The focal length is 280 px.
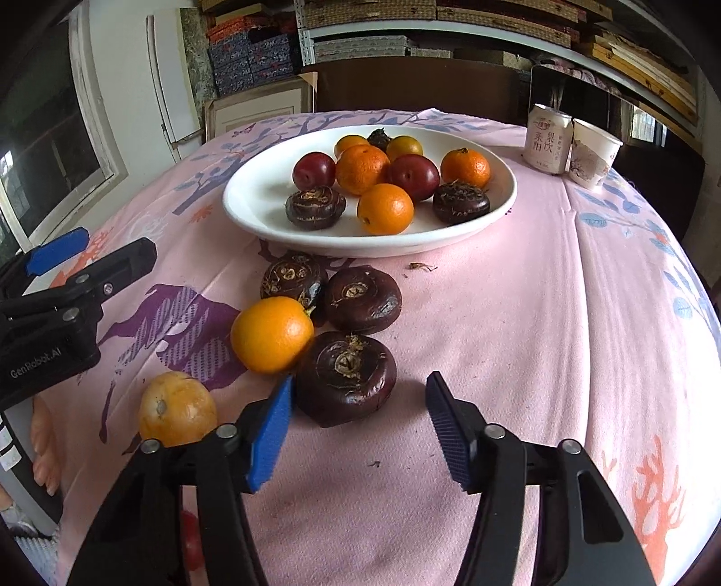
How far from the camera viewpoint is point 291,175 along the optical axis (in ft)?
0.868

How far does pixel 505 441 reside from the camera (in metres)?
0.066

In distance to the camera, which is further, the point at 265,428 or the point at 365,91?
the point at 365,91

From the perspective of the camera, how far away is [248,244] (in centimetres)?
20.6

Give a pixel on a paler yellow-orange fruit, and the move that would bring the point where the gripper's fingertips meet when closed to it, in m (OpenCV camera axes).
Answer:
(177, 409), offset (-0.081, 0.007, -0.035)

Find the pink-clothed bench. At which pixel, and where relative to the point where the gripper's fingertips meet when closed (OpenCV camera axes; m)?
[563,316], offset (0.123, -0.031, 0.010)

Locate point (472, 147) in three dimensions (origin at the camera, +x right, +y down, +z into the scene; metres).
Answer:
(0.117, -0.171, 0.245)

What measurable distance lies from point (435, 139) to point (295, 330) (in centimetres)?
28.0

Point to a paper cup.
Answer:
(593, 153)

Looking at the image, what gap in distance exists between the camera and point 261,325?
4.67 inches

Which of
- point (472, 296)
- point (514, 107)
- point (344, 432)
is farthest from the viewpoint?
point (514, 107)

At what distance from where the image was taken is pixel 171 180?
0.351 m

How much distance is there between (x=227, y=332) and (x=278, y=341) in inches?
2.27

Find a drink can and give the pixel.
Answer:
[548, 140]

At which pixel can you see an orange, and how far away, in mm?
(271, 334), 118 mm

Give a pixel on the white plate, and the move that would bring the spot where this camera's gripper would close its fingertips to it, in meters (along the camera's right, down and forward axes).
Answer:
(504, 198), offset (0.103, -0.116, 0.043)

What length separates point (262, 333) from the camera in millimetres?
118

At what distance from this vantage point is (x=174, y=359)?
0.144 meters

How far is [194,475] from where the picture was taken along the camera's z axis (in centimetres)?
5.9

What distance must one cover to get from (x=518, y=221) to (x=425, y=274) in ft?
0.374

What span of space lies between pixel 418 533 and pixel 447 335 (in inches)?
3.90

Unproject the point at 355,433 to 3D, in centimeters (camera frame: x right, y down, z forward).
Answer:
(-0.3, 5.6, 11.4)

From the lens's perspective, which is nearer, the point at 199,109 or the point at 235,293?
the point at 235,293
